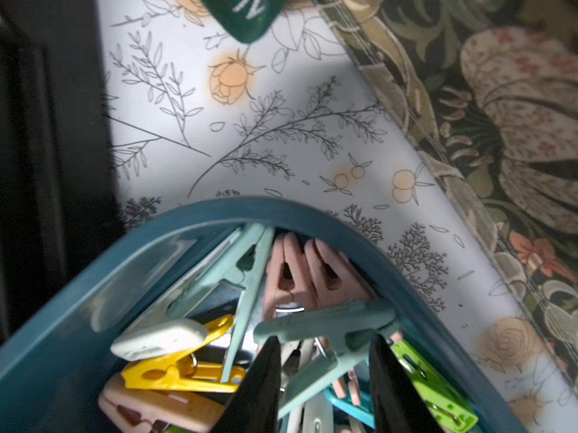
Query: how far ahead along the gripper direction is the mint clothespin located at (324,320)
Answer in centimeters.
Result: Roughly 0.8 cm.
